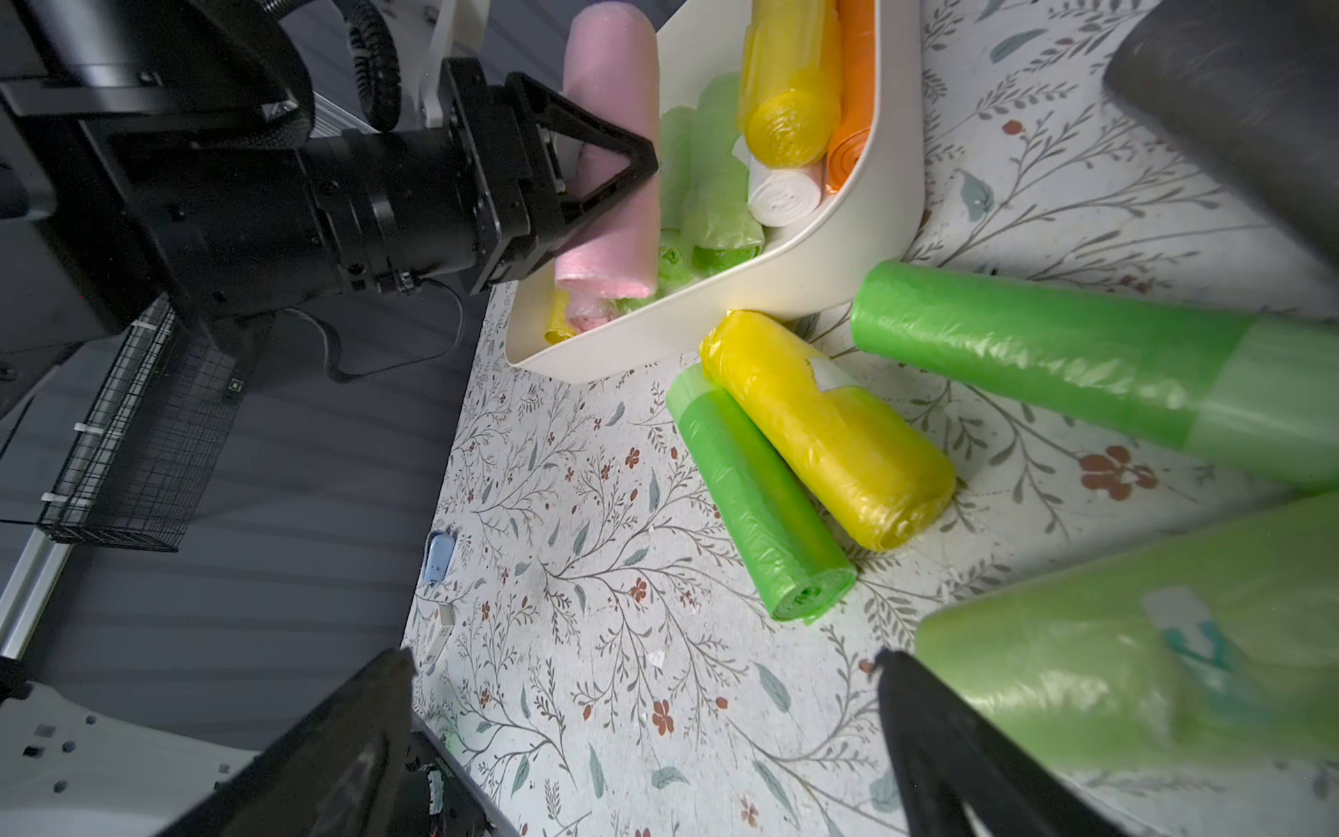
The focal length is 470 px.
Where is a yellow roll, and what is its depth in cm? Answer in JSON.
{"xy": [872, 469], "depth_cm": 19.1}
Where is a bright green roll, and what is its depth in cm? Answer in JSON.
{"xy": [802, 570], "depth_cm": 20.6}
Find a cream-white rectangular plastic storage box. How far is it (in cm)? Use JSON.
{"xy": [806, 274], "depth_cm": 23.5}
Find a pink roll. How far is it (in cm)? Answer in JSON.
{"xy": [611, 65], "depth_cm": 23.8}
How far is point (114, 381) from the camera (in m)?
0.494
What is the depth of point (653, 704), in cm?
29.7
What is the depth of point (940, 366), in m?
0.200
